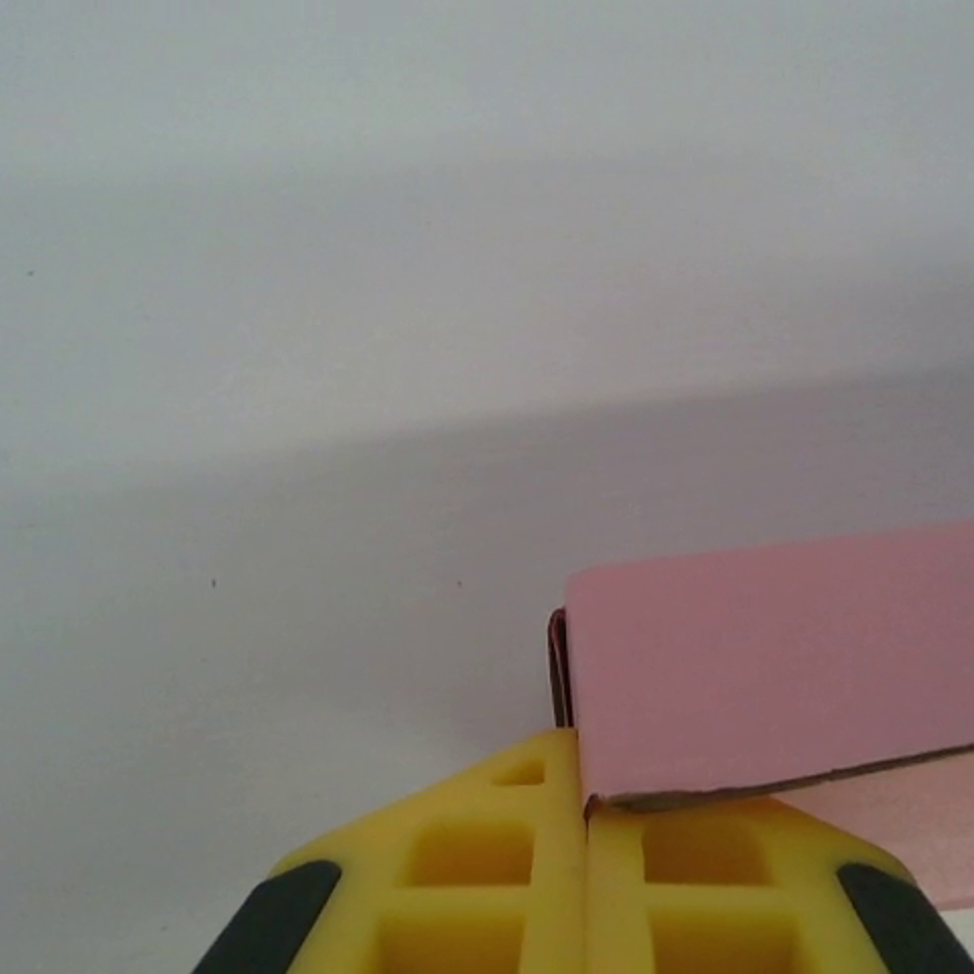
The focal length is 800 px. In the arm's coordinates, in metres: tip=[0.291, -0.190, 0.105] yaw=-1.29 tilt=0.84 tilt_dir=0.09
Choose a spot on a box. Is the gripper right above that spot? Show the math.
Box: at (903, 648)
Where the gripper would land: (521, 784)
Gap right in the picture ≈ 0.028 m
Gap up in the picture ≈ 0.014 m
Picture right, in the arm's axes = (cos(yaw), sin(yaw)) = (cos(-1.29), sin(-1.29)) = (0.277, -0.961)
Picture up, in the arm's axes = (-sin(yaw), cos(yaw)) = (0.961, 0.277)
Move = gap right · picture right + gap up · picture up = 0.028 · (0.277, -0.961) + 0.014 · (0.961, 0.277) = (0.021, -0.023) m
New position = tip + move = (0.291, -0.190) + (0.021, -0.023) = (0.312, -0.213) m
Length of the move = √(0.021² + (-0.023)²) = 0.031 m
Lined up (within 0.02 m)? 0.031 ≥ 0.02, so no
